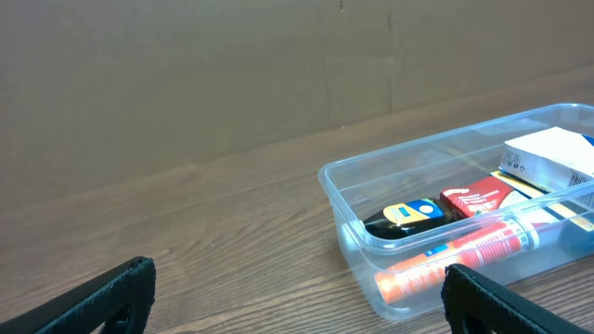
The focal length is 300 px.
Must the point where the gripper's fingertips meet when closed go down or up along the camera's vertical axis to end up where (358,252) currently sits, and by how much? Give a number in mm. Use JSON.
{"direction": "down", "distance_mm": 38}

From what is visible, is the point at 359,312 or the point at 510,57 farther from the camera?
the point at 510,57

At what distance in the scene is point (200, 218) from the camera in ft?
1.419

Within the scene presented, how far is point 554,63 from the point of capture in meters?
0.730

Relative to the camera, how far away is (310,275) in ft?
1.022

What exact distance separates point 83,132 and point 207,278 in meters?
0.393

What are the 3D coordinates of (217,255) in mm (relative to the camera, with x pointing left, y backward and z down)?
(96, -359, 104)

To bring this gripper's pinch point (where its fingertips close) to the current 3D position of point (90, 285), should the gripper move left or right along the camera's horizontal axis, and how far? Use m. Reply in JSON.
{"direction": "left", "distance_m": 0.048}

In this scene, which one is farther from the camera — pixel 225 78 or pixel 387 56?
pixel 387 56

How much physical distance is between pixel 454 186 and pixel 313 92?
0.338m

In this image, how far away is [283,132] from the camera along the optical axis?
24.67 inches

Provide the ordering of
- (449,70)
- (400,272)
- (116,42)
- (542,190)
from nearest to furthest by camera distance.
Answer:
1. (400,272)
2. (542,190)
3. (116,42)
4. (449,70)

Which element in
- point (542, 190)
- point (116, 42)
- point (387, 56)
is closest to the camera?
point (542, 190)

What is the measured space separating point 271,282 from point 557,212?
0.883 feet

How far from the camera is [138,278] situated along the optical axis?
0.282 feet

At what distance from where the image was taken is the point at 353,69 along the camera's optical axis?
23.87 inches

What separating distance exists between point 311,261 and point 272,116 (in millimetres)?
351

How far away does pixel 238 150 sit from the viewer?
0.619 meters

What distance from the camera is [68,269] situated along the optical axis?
0.378m

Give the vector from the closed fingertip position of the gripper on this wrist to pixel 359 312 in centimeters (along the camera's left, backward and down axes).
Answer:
(-5.5, -17.1, 9.4)

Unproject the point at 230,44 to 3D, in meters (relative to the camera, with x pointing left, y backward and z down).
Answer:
(0.119, -0.528, -0.218)

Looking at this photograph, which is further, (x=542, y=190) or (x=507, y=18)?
(x=507, y=18)

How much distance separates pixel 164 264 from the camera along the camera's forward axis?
358mm

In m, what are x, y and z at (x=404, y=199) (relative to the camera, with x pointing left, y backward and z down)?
(-0.123, -0.350, 0.037)

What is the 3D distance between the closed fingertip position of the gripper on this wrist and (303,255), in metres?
0.250

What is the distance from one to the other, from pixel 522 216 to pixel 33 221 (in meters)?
0.682

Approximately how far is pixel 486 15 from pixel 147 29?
668 millimetres
